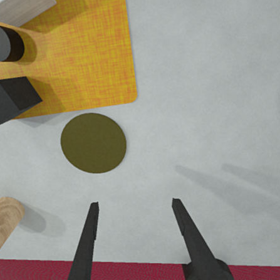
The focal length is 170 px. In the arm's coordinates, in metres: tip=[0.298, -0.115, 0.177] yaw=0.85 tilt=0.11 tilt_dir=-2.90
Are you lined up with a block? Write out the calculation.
Block: at (1, 102)
Going straight down, the gripper lands at: (134, 141)
Offset right in the image ≈ -0.145 m
Offset up in the image ≈ 0.073 m
Image right, in the arm's axes = (cos(yaw), sin(yaw)) = (cos(0.85), sin(0.85)) = (0.660, 0.751)
Image up, in the arm's axes = (-sin(yaw), cos(yaw)) = (-0.751, 0.660)
Move = offset right × image right + offset up × image up = -0.145 × (0.660, 0.751) + 0.073 × (-0.751, 0.660) = (-0.151, -0.061) m
Goal = tip + move = (0.298, -0.115) + (-0.151, -0.061) = (0.147, -0.176) m
Distance to move = √((-0.151)² + (-0.061)²) = 0.163 m
Lined up (within 0.02 m)? 0.163 ≥ 0.02, so no
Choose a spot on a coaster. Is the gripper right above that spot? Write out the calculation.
Coaster: at (93, 143)
Going straight down, the gripper lands at: (134, 141)
Offset right in the image ≈ -0.061 m
Offset up in the image ≈ -0.002 m
Image right, in the arm's axes = (cos(yaw), sin(yaw)) = (cos(0.85), sin(0.85)) = (0.660, 0.751)
Image up, in the arm's axes = (-sin(yaw), cos(yaw)) = (-0.751, 0.660)
Move = offset right × image right + offset up × image up = -0.061 × (0.660, 0.751) + (-0.002) × (-0.751, 0.660) = (-0.039, -0.047) m
Goal = tip + move = (0.298, -0.115) + (-0.039, -0.047) = (0.259, -0.162) m
Distance to move = √((-0.039)² + (-0.047)²) = 0.061 m
Lined up (within 0.02 m)? 0.061 ≥ 0.02, so no
